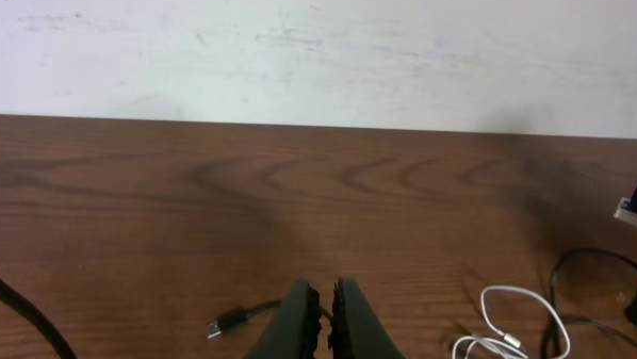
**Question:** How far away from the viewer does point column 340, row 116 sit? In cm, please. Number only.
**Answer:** 53.9

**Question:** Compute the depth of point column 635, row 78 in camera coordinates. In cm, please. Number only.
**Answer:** 57.1

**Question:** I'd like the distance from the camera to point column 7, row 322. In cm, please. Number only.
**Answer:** 31.1

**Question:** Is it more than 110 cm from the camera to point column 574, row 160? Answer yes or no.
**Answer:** no

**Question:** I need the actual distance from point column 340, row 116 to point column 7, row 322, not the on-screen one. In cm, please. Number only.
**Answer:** 44.4

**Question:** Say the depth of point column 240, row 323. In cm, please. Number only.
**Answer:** 34.5

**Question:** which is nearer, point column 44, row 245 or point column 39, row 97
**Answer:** point column 44, row 245

